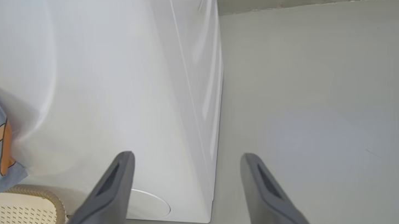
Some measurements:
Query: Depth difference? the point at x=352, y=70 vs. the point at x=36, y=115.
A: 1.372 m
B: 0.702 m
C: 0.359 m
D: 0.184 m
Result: C
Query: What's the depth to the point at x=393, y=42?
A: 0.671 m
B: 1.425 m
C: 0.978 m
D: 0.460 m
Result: A
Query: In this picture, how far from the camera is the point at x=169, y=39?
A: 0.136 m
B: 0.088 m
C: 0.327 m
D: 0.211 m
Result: D
